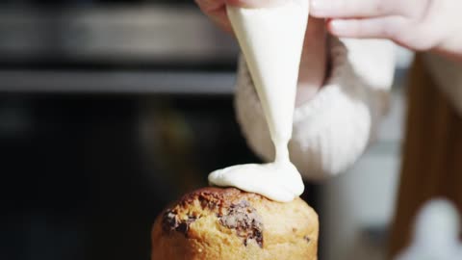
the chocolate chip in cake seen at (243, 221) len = 0.021 meters.
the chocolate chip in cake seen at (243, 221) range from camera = 0.540 meters.
